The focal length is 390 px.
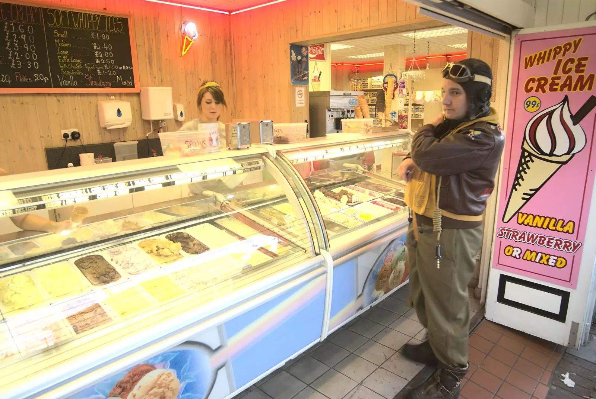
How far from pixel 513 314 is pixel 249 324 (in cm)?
258

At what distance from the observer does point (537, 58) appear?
3066mm

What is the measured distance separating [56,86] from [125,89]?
0.90 m

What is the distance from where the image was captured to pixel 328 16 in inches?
222

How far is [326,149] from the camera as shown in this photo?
3152 millimetres

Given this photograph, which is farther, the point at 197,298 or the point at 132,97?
the point at 132,97

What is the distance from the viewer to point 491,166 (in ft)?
8.03

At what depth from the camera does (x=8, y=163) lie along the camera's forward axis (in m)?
4.94

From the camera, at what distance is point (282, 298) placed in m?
2.38

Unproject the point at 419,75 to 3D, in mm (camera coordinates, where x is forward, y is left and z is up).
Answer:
(15734, -4923, 5021)

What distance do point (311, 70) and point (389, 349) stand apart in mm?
6066

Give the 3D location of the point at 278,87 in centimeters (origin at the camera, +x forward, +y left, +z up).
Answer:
(662, 33, 190)

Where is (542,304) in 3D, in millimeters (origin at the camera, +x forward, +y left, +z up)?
(3324, -2091, -902)

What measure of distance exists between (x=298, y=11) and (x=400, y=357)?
203 inches

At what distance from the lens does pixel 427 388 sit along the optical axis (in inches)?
106

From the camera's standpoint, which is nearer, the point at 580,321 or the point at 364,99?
the point at 580,321

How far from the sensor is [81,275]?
2188mm

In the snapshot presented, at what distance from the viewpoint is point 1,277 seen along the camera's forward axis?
6.81ft

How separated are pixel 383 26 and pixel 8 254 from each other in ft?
15.4

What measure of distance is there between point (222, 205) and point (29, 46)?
3820 mm

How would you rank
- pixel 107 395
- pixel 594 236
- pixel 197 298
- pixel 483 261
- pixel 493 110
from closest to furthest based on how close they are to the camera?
pixel 107 395, pixel 197 298, pixel 493 110, pixel 594 236, pixel 483 261

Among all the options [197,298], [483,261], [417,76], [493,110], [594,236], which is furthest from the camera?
[417,76]

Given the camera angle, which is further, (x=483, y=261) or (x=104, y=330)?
(x=483, y=261)
